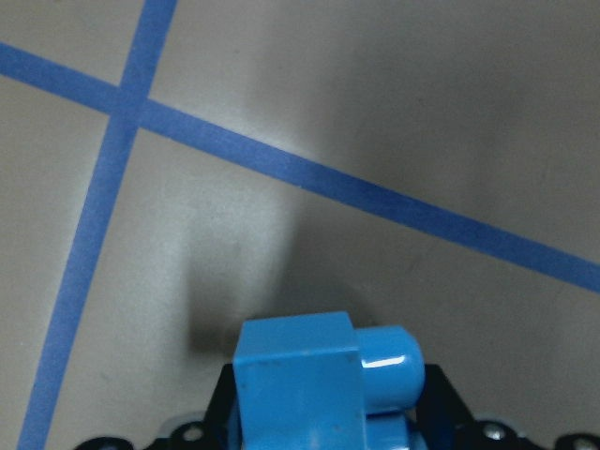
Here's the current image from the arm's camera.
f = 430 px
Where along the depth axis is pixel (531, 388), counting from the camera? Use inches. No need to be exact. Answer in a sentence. Along the camera's viewing axis, pixel (531, 388) is 6 inches out.
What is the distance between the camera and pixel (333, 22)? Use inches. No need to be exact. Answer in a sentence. Relative to the camera, pixel (333, 22) sits at a depth of 6 inches.
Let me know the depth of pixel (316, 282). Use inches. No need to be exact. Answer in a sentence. The camera is separated from pixel (316, 282) by 6 inches.
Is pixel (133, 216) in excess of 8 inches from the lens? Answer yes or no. no
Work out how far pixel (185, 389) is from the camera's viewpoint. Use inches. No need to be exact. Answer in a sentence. In this image, the depth of pixel (185, 389) is roughly 6 inches.
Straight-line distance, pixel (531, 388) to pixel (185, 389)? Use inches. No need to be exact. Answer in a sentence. The straight-line distance between pixel (531, 388) and pixel (185, 389) is 5 inches.
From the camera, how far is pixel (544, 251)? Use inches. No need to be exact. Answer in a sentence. Seen from the camera, pixel (544, 251) lies at a depth of 6 inches.
